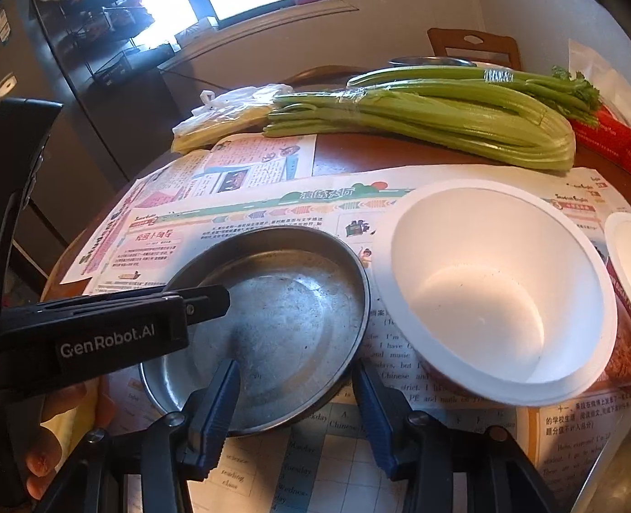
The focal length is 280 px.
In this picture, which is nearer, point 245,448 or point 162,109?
point 245,448

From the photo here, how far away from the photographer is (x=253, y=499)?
0.288ft

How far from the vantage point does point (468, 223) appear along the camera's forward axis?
0.125 m

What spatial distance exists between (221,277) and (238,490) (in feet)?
0.436

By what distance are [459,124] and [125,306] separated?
0.291 meters

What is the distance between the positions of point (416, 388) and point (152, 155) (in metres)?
1.141

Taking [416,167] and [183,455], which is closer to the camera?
[183,455]

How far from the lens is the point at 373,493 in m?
0.081

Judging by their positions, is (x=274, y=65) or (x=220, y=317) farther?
(x=274, y=65)

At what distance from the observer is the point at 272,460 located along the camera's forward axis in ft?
0.331

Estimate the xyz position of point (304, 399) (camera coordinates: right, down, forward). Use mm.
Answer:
(-4, 63, 112)

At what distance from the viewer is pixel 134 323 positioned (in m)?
0.071

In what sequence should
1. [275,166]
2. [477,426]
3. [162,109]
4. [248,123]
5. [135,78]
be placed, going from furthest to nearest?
[162,109], [135,78], [248,123], [275,166], [477,426]

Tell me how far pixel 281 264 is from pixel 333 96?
24.7 cm

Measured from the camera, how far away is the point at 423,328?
2.97 inches

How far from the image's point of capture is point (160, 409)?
0.105 meters

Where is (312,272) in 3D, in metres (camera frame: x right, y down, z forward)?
(-0.002, 0.009, 0.165)

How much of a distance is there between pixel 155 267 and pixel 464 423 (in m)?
0.264

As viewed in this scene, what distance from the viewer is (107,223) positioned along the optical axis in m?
0.370

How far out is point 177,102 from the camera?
109.5 centimetres

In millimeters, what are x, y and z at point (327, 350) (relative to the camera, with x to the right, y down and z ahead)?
(6, 44, 127)

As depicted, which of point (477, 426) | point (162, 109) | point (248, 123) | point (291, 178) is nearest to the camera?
point (477, 426)

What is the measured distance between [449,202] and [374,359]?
0.084 metres
